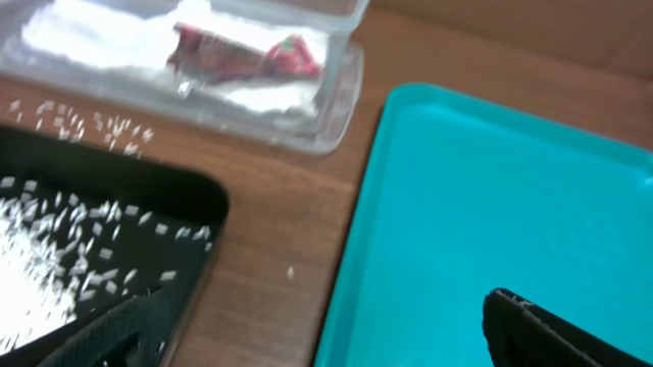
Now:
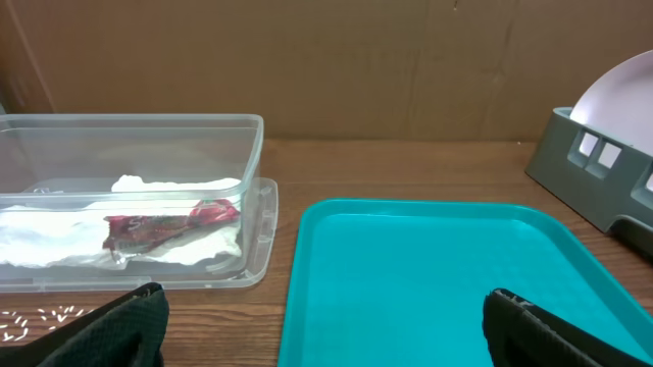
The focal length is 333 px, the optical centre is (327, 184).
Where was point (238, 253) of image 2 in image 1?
[313, 114]
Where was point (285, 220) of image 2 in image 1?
[366, 95]
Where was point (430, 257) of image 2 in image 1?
[525, 181]
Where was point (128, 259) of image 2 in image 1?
[190, 88]
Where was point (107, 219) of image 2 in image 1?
[179, 26]
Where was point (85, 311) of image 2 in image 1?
[141, 129]
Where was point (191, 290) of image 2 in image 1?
[255, 140]
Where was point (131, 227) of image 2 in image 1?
[202, 46]
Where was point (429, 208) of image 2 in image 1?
[535, 128]
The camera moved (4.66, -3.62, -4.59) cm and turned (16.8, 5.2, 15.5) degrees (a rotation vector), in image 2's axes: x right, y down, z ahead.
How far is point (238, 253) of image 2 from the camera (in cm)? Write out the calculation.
Same point in image 1: (313, 114)
Lens distortion: small
Without the rotation = (313, 114) rotated by (-16.8, -5.2, -15.5) degrees = (278, 222)
Disparity in x = 278 − 238 = 40 px
Pixels from centre = 278 − 327 = -49 px
Depth = (focal length × move right − pixels from centre × move ahead) ÷ disparity = (333 × 4.66 − (-49) × (-4.59)) ÷ 40 = (1551.78 − 224.91) ÷ 40 = 1326.87 ÷ 40 = 33.2 cm
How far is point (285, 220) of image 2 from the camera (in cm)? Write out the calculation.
Same point in image 1: (366, 95)
Lens distortion: small
Without the rotation = (366, 95) rotated by (-16.8, -5.2, -15.5) degrees = (324, 191)
Disparity in x = 324 − 285 = 39 px
Pixels from centre = 324 − 327 = -3 px
Depth = (focal length × move right − pixels from centre × move ahead) ÷ disparity = (333 × 4.66 − (-3) × (-4.59)) ÷ 39 = (1551.78 − 13.77) ÷ 39 = 1538.01 ÷ 39 = 39.4 cm
